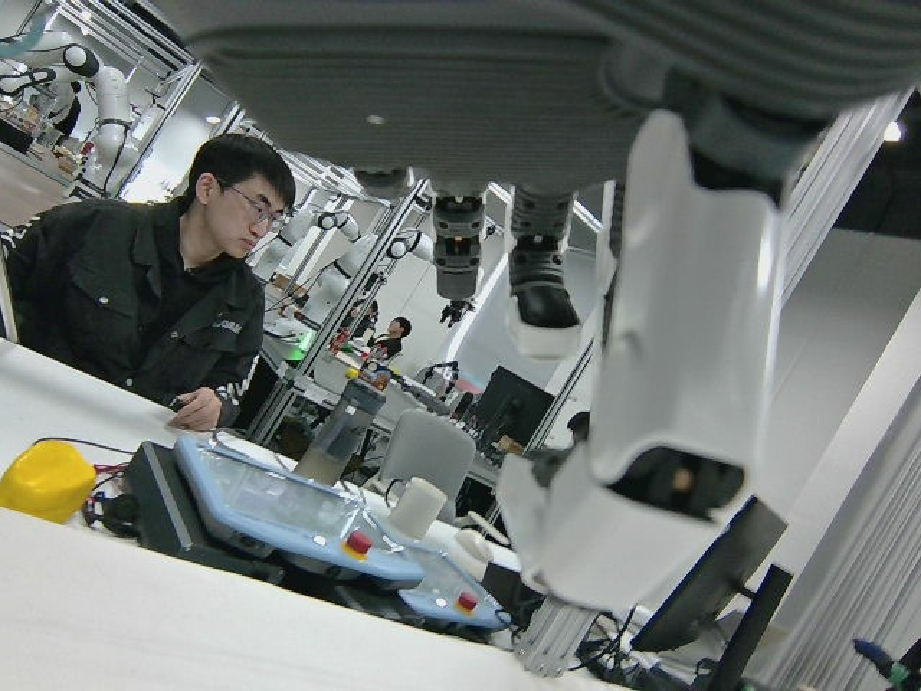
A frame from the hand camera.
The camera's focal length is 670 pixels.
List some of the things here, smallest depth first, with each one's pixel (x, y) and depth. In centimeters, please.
- yellow plastic object: [51, 481]; 62.7 cm
- clear water bottle: [325, 459]; 115.4 cm
- black computer monitor: [746, 638]; 116.0 cm
- white mug: [420, 501]; 132.7 cm

